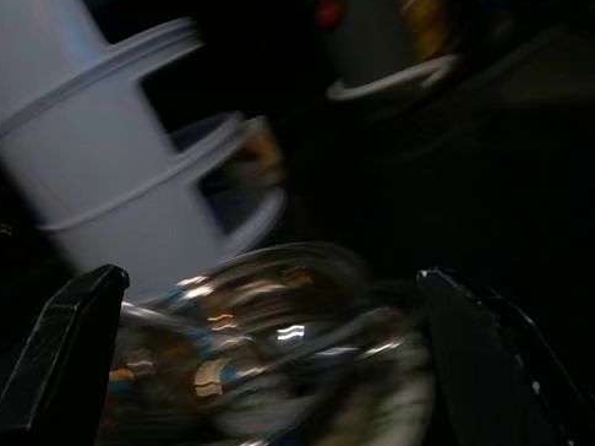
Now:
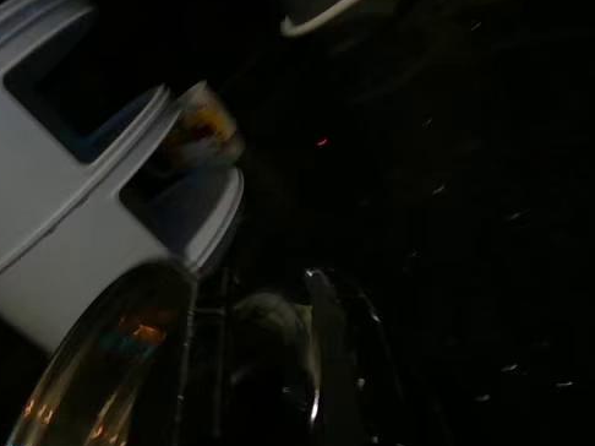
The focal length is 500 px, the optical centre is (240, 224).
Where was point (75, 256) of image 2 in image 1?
[151, 220]
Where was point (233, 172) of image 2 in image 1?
[272, 192]
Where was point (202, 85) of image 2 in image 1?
[263, 118]
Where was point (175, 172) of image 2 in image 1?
[222, 183]
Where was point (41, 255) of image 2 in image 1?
[126, 213]
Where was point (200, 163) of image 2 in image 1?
[244, 180]
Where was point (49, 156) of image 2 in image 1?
[153, 142]
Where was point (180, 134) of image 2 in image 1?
[235, 153]
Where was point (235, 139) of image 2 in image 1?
[279, 166]
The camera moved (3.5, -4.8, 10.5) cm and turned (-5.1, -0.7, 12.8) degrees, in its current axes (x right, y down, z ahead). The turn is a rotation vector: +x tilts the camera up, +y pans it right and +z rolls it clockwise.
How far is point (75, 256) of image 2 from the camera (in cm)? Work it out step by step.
Same point in image 1: (151, 220)
Lens distortion: small
Without the rotation = (151, 220) rotated by (5.1, 0.7, -12.8) degrees = (153, 195)
Disparity in x = 153 − 75 = 78 px
Pixels from centre = 153 − 240 = -87 px
Depth = (focal length × move right − pixels from centre × move ahead) ÷ disparity = (500 × 3.5 − (-87) × 10.5) ÷ 78 = (1750 − (-913.5)) ÷ 78 = 2663.5 ÷ 78 = 34.1 cm
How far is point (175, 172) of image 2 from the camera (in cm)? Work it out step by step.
Same point in image 1: (222, 183)
Lens distortion: small
Without the rotation = (222, 183) rotated by (5.1, 0.7, -12.8) degrees = (214, 143)
Disparity in x = 214 − 175 = 39 px
Pixels from centre = 214 − 240 = -26 px
Depth = (focal length × move right − pixels from centre × move ahead) ÷ disparity = (500 × 3.5 − (-26) × 10.5) ÷ 39 = (1750 − (-273)) ÷ 39 = 2023 ÷ 39 = 51.9 cm
